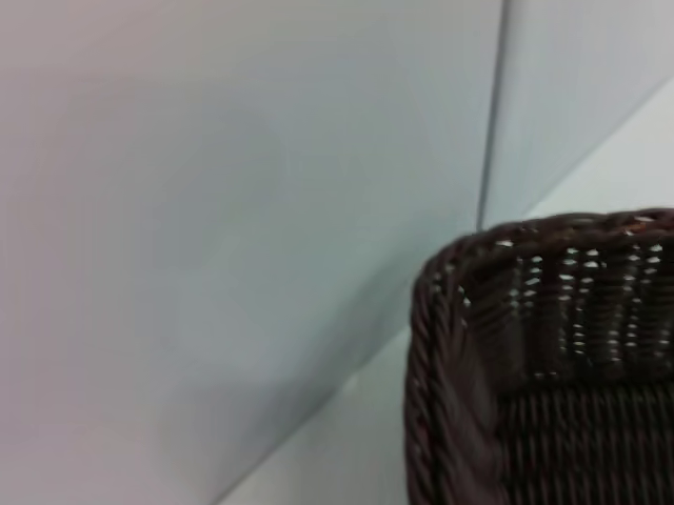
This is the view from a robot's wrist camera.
Question: The spot at pixel column 625, row 378 — depth?
Answer: 39.3 cm

